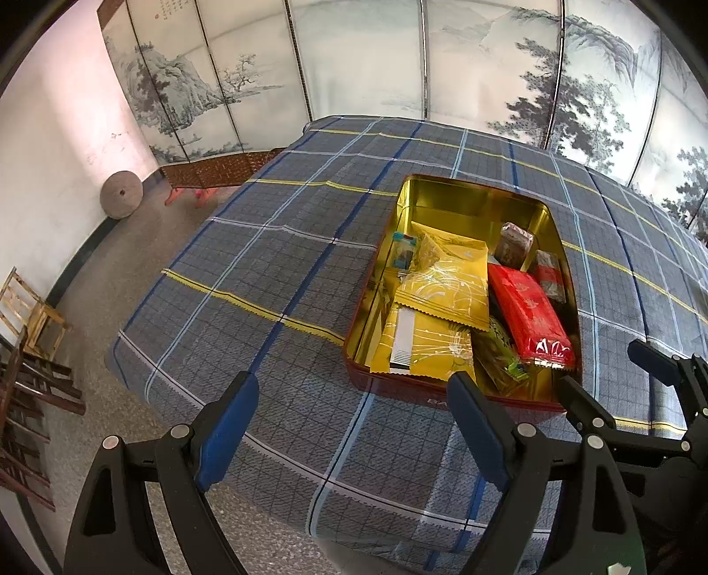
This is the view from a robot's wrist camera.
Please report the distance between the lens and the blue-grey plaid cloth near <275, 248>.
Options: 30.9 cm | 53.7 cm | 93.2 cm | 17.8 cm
30.9 cm

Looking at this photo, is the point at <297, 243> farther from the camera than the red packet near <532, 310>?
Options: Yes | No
Yes

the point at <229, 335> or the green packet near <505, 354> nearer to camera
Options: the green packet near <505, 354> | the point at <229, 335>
the green packet near <505, 354>

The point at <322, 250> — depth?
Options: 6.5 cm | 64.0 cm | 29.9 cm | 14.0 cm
29.9 cm

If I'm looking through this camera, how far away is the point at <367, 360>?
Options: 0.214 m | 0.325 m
0.214 m

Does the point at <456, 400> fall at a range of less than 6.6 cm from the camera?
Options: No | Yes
No

